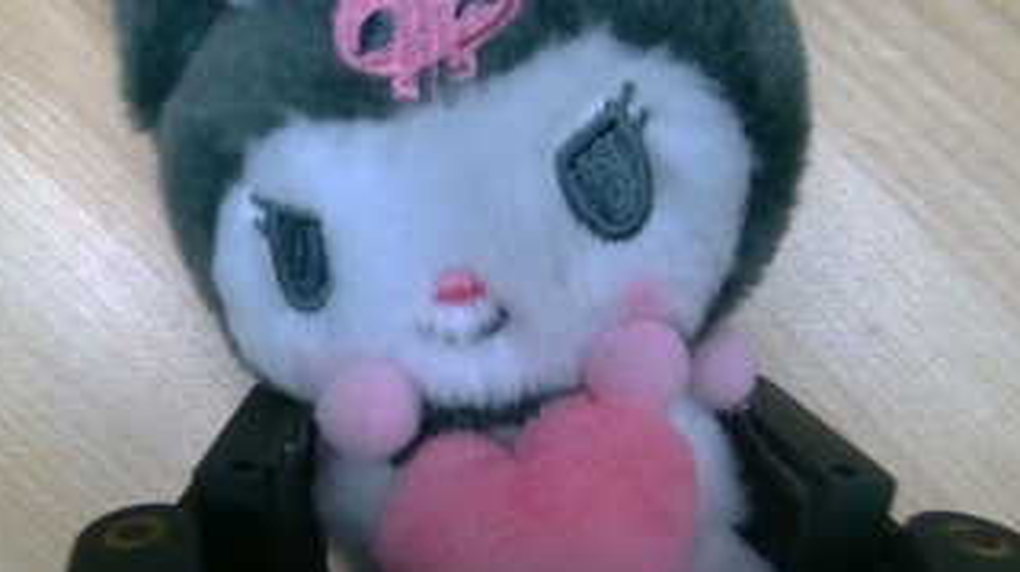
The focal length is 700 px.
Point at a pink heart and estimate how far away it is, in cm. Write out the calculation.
Position in the image: (532, 535)
Edges: (394, 491), (678, 556)
Span in the image = sqrt((678 - 394)^2 + (556 - 491)^2) = 291 px
Real span: about 3.0 cm
Distance from the camera = focal length * real span / span in the image = 700 * 3.0 / 291 = 7.2 cm
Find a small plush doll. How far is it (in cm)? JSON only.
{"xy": [481, 180], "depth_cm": 7.0}
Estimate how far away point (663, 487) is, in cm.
7.2
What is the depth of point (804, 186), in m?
0.11
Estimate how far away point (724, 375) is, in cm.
8.3
